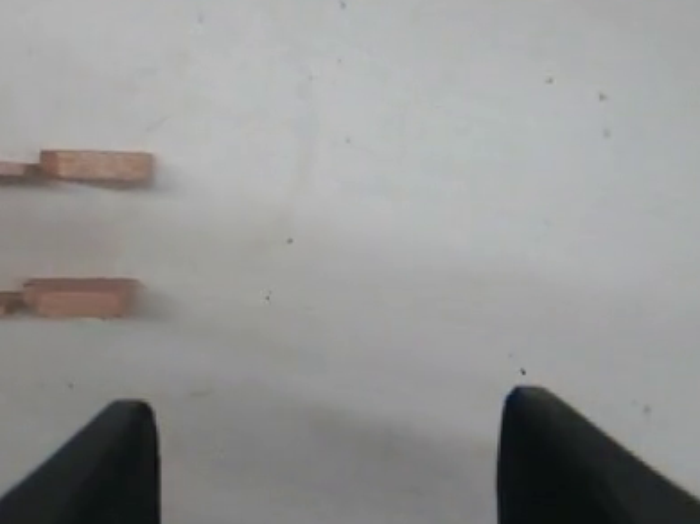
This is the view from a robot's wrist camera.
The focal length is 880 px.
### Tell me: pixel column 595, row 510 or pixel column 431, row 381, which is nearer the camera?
pixel column 595, row 510

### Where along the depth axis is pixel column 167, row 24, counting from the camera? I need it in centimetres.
21.4

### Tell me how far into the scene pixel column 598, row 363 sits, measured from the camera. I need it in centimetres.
23.7

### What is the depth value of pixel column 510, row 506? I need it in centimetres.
11.6

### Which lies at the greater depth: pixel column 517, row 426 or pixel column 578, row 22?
pixel column 578, row 22

